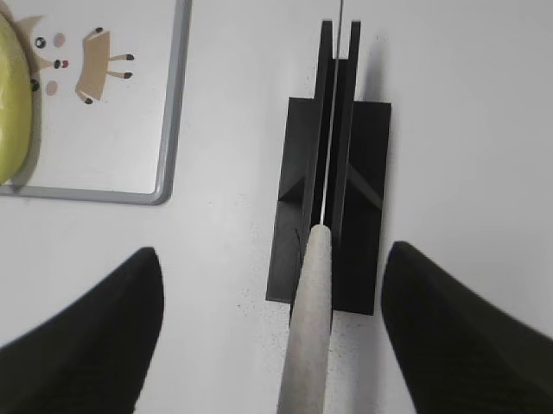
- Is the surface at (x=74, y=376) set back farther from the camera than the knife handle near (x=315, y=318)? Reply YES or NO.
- NO.
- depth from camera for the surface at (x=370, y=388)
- Maybe 29.8 centimeters.
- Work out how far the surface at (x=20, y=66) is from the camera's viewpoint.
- It's 33.8 centimeters away.
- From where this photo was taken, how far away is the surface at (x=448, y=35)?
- It's roughly 32.1 centimeters from the lens.
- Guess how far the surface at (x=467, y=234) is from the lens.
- About 30.2 centimeters from the camera.
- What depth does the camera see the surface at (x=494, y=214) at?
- It's roughly 30.1 centimeters from the lens.
